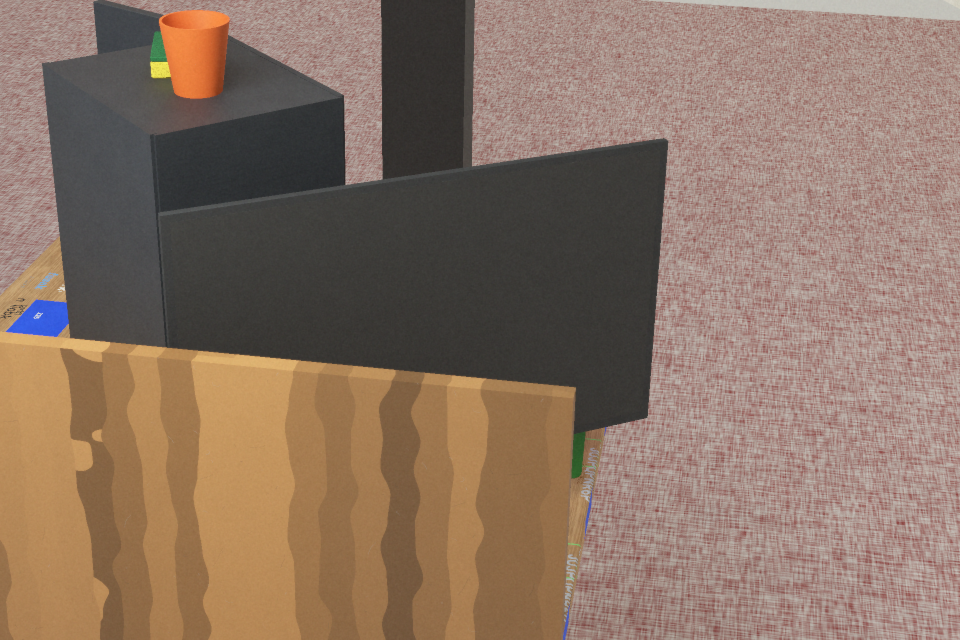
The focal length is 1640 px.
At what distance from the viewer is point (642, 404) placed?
1900 mm

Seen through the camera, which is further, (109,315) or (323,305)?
(109,315)

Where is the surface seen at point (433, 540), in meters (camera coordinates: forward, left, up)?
(1.513, 0.043, -0.203)

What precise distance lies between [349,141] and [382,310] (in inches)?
130.48

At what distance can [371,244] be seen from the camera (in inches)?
65.27

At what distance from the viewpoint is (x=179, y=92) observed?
177.6cm

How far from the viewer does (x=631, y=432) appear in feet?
11.26

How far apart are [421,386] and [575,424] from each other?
18.11 inches

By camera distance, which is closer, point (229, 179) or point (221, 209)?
point (221, 209)

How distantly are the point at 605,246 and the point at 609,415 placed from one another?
216 millimetres

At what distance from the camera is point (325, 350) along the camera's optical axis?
1.69m

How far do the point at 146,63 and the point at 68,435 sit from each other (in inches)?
20.99

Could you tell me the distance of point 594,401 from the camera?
6.126 ft

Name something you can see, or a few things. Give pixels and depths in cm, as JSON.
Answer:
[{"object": "cup", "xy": [196, 51], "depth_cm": 174.3}]

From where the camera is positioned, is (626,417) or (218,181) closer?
(218,181)

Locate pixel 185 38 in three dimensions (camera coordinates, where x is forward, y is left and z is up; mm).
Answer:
(1734, 311, 297)

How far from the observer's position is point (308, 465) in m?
1.50

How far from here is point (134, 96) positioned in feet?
5.83
